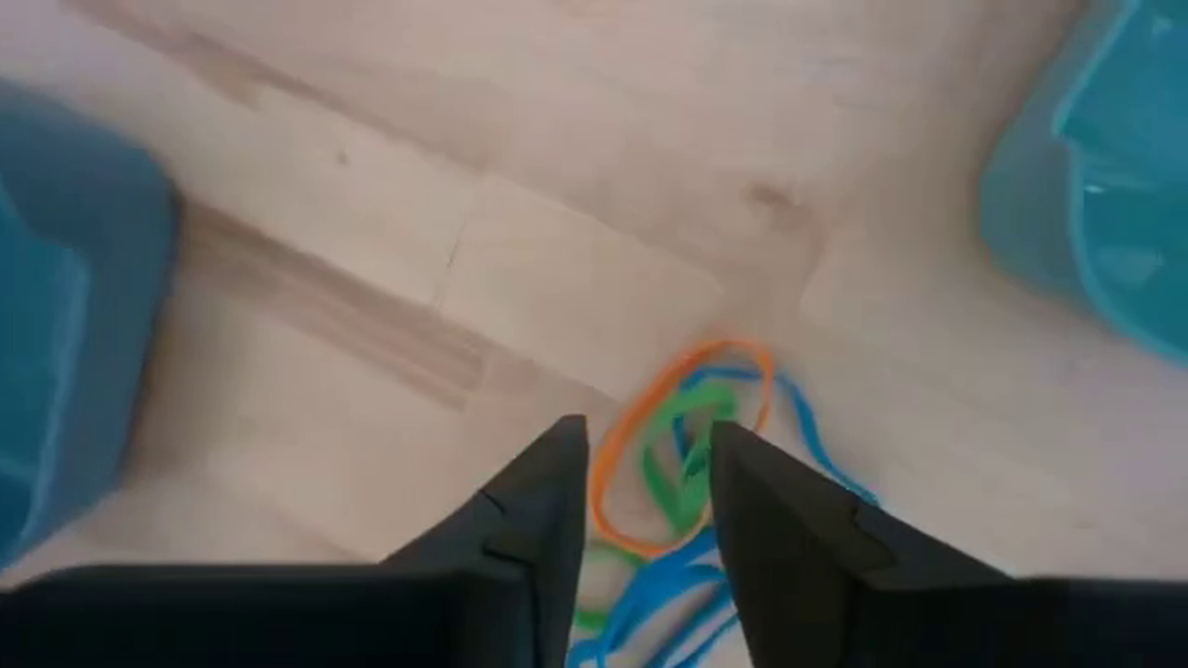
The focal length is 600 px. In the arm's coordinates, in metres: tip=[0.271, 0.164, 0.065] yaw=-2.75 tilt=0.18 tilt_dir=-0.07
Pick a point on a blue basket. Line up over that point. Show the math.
Blue basket: at (88, 219)
Going straight down, the gripper lands at: (671, 334)
Offset right in the picture: about -0.146 m
Offset up in the picture: about 0.035 m
Picture right, in the arm's axes = (cos(yaw), sin(yaw)) = (cos(-2.75), sin(-2.75)) = (-0.924, -0.382)
Picture up, in the arm's axes = (-sin(yaw), cos(yaw)) = (0.382, -0.924)
Move = offset right * picture right + offset up * picture up = -0.146 * (-0.924, -0.382) + 0.035 * (0.382, -0.924) = (0.148, 0.023) m
Goal = tip + move = (0.271, 0.164) + (0.148, 0.023) = (0.419, 0.187) m
Length of the move = sqrt(0.148^2 + 0.023^2) = 0.150 m
Lined up before the move (within 0.02 m)? 0.150 >= 0.02, so no
